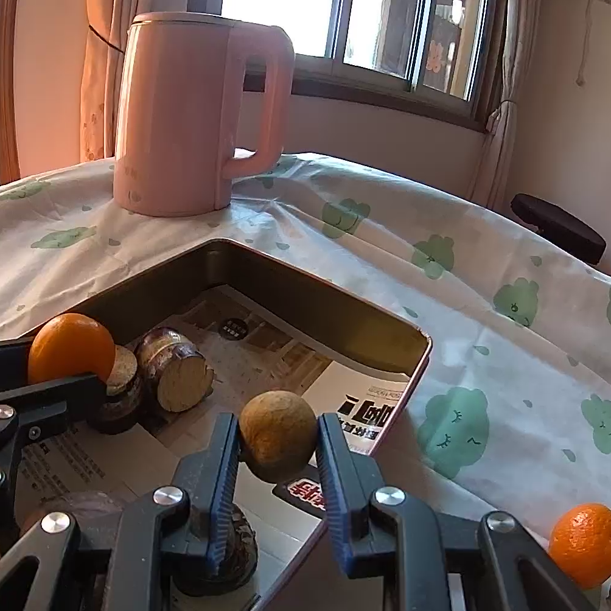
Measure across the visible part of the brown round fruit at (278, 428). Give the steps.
Physical span ≈ 2.8 cm
Edges: (274, 391), (284, 481)
Span in the image = √((284 - 274)² + (481 - 391)²) = 91 px
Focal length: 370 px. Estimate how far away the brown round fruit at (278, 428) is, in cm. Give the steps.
Distance = focal length × physical span / span in the image = 370 × 2.8 / 91 = 11.4 cm
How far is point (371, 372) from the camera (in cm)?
21.3
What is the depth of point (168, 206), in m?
0.360
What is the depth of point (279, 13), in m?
0.963
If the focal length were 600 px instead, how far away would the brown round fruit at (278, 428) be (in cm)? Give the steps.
Distance = focal length × physical span / span in the image = 600 × 2.8 / 91 = 18.5 cm
